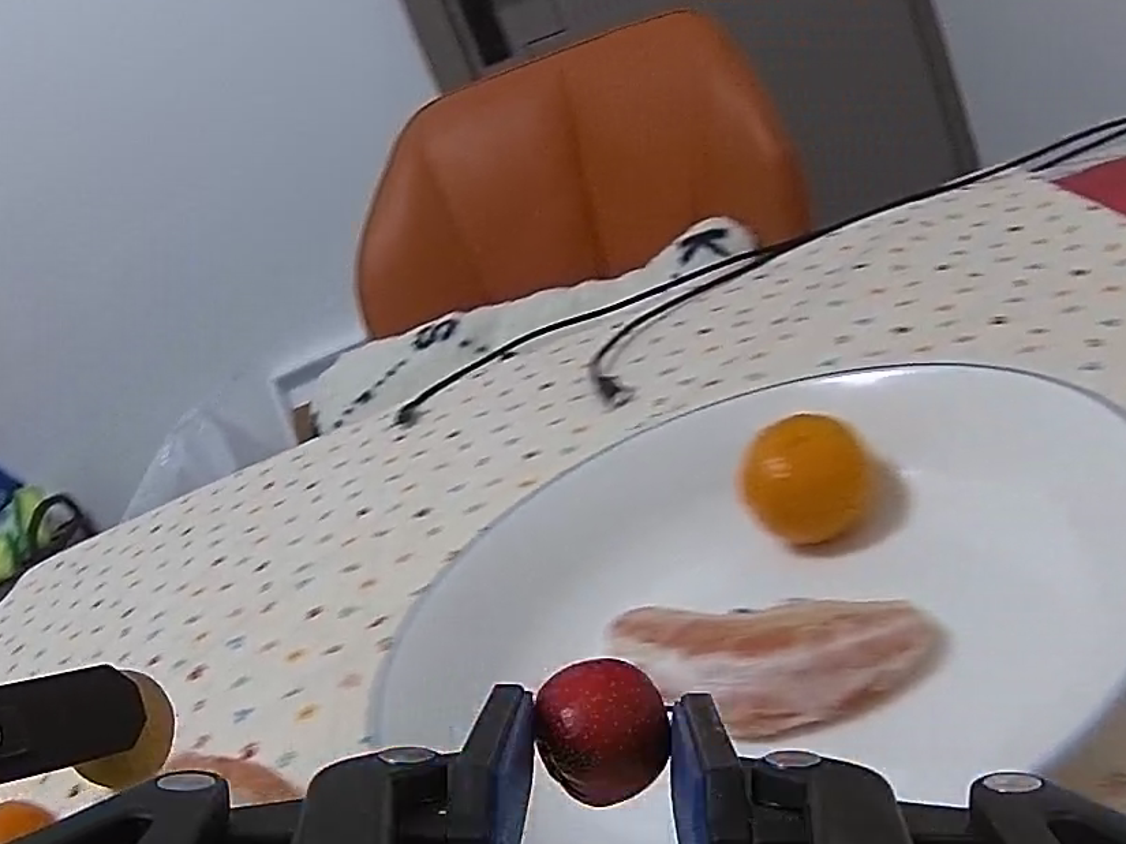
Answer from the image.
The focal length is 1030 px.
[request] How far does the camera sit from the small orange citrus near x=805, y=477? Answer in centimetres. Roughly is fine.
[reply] 29
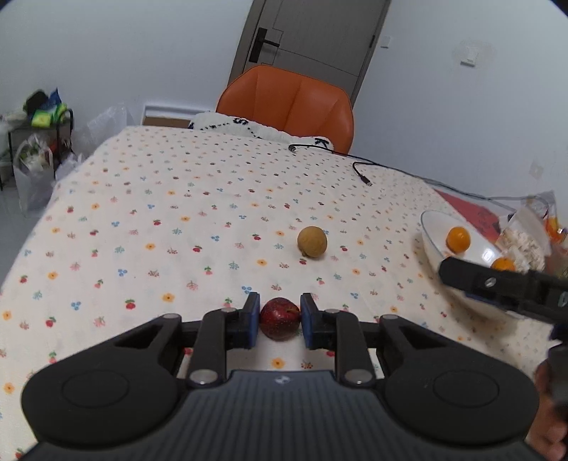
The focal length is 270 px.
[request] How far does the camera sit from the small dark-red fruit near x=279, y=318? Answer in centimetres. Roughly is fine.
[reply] 14
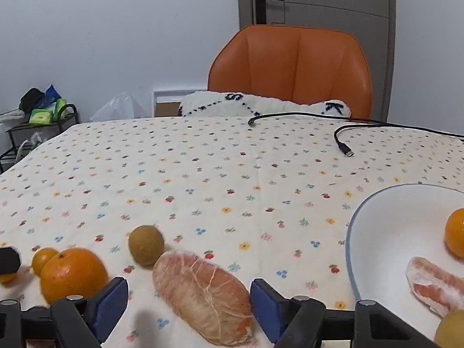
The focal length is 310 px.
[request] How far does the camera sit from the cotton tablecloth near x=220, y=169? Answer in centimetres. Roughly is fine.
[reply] 32
